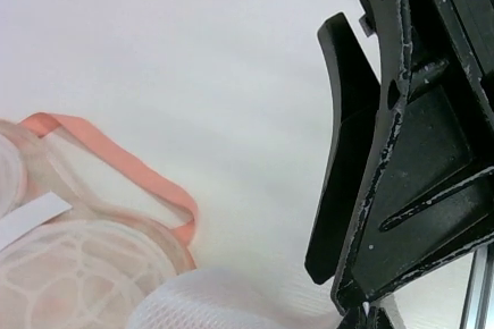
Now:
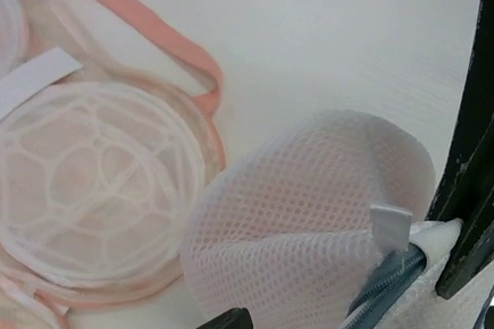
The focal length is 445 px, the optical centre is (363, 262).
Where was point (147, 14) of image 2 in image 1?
[132, 161]
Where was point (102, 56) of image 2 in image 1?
[90, 197]
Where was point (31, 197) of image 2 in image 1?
[10, 327]
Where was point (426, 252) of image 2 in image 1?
moved
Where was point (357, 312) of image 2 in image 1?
moved
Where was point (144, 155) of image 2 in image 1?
[123, 283]
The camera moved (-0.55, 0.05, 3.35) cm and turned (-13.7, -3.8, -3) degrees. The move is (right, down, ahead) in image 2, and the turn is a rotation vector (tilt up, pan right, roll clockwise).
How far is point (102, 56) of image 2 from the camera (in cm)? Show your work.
Same point in image 1: (90, 197)
Lens distortion: small
Corrected for the turn = (90, 197) rotated by (13.7, 3.8, 3) degrees = (119, 73)
Shift in x = 119 - 102 = 17 px
Pixels from centre = 119 - 363 = -244 px
Depth = (focal length * move right - pixels from centre * move ahead) / shift = (445 * (-0.55) - (-244) * 3.35) / 17 = (-244.75 - (-817.4)) / 17 = 572.65 / 17 = 33.7 cm
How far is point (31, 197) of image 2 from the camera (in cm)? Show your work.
Same point in image 1: (10, 327)
Lens distortion: too large to triangulate
Depth by eye ≈ 30.9 cm
